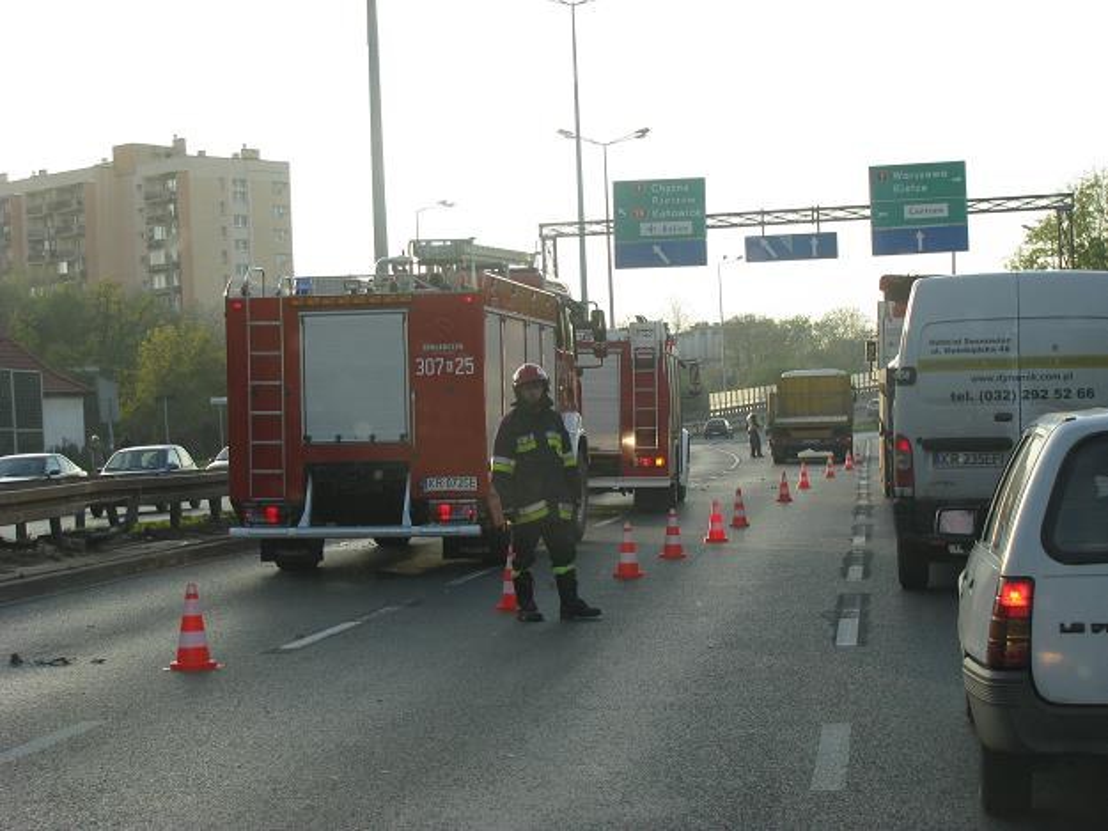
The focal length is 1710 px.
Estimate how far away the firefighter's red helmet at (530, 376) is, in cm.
1202.3
